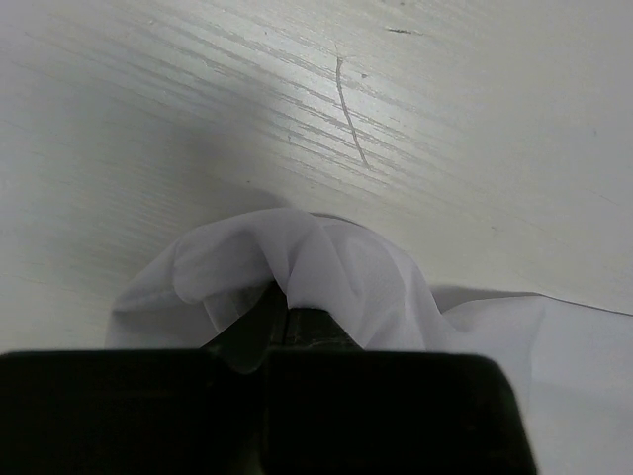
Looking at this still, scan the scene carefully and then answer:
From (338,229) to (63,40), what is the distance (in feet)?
0.35

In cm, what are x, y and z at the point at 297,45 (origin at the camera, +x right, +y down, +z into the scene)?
(-0.4, -6.4, 12.7)

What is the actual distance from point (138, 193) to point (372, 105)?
8.7 centimetres

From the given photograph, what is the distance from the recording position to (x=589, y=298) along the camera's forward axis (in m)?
0.18

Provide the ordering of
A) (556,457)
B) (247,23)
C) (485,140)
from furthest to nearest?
(556,457), (485,140), (247,23)

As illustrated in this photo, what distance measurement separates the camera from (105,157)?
12.8 centimetres

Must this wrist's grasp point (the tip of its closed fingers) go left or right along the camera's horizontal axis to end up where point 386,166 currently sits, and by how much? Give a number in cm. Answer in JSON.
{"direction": "right", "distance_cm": 3.4}

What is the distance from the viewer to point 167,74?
0.405 ft

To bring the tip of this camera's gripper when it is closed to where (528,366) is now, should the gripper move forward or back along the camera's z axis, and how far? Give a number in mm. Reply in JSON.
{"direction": "forward", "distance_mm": 32}

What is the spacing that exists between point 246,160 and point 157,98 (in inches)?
1.36

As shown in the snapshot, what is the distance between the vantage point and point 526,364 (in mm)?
180

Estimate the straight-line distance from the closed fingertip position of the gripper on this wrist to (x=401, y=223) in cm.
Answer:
4.8

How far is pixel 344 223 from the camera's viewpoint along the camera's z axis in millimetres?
147

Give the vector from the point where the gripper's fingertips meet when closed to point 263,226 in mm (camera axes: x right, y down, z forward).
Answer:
(-11, -22, -11)

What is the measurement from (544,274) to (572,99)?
0.07 metres

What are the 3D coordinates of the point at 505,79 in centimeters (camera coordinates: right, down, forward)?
(7.2, -5.9, 14.1)

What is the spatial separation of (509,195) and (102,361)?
160 millimetres

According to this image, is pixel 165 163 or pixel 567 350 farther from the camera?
pixel 567 350

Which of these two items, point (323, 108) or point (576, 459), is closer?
point (323, 108)

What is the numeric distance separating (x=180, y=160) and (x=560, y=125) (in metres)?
0.14

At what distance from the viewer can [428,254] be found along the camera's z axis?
0.16m

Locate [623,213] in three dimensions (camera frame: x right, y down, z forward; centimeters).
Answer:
(13.7, -1.2, 16.7)

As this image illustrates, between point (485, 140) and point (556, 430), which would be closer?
point (485, 140)

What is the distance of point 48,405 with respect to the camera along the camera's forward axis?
0.104 ft

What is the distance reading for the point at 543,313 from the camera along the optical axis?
0.17 metres

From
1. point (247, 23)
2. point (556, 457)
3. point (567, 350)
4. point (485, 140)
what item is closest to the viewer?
point (247, 23)

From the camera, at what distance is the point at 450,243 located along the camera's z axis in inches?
6.22
